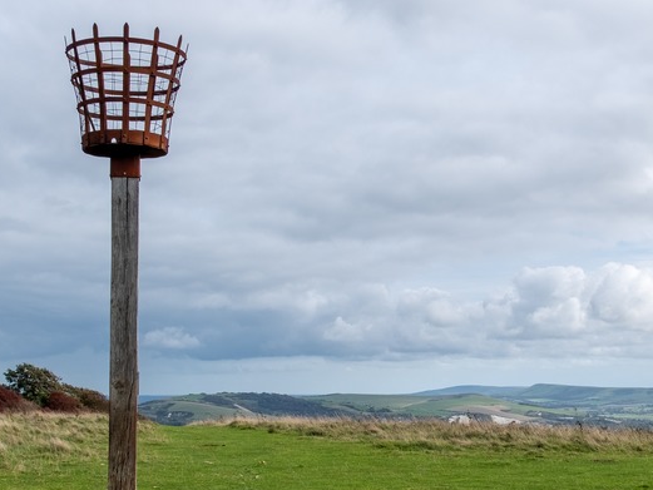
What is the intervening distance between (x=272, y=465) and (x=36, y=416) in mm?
16232

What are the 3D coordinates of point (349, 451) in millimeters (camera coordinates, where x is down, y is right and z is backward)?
(6523, 716, -27247)

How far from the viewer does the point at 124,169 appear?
51.0ft

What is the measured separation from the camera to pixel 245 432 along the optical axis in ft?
120

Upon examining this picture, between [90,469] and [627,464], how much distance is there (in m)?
13.5

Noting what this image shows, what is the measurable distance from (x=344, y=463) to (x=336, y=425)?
14558mm

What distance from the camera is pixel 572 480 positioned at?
1908 cm

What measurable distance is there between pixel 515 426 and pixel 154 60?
22611 millimetres

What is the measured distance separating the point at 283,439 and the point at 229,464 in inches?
406

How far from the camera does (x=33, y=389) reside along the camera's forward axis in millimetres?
53205

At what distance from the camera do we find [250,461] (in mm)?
23442

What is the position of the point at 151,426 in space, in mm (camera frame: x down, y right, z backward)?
(7595, -7119, -37100)

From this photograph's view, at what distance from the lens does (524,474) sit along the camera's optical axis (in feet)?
67.3

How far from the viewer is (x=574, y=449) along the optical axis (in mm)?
26735

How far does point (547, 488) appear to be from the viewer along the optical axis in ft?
58.6

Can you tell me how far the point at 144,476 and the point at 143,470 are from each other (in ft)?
4.12

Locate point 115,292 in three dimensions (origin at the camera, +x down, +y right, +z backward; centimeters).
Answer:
(87, -349, -1557)

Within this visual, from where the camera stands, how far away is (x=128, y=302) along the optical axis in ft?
51.0
